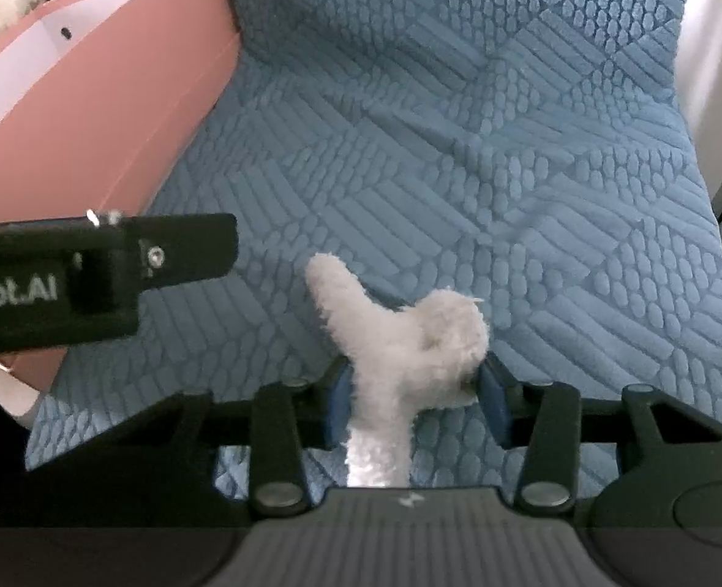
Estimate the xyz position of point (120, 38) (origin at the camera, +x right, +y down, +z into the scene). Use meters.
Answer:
(-0.141, -0.139, 0.202)

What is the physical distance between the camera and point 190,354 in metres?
0.189

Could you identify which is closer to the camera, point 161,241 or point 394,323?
point 161,241

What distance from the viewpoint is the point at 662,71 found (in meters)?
0.232

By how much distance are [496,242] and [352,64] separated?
0.617 ft

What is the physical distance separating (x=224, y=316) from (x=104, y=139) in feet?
0.413

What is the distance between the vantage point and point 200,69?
0.879 feet

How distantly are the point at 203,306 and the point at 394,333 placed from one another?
0.105 m

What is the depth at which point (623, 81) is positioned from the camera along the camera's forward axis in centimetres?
24.2

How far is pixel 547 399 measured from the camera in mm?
86

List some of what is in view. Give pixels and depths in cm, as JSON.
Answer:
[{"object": "pink box", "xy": [100, 108], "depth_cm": 20.3}]

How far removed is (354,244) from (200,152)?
13.2cm

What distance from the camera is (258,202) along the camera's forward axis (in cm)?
22.4

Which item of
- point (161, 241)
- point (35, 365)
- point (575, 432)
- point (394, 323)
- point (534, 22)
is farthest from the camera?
point (534, 22)

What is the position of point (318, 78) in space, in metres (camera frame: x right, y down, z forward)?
(-0.032, -0.146, 0.286)

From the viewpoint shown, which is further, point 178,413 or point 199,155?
point 199,155

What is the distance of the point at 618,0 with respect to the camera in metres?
0.216

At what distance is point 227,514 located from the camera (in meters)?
0.055
